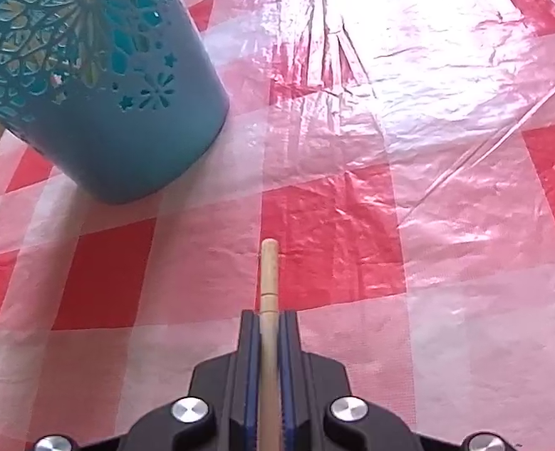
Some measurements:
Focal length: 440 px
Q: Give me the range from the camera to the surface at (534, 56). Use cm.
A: 16.5 centimeters
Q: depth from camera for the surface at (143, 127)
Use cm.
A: 19.1 centimeters
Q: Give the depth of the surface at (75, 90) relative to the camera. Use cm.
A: 16.1 centimeters
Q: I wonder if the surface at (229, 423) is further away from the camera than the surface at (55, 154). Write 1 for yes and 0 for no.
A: 0
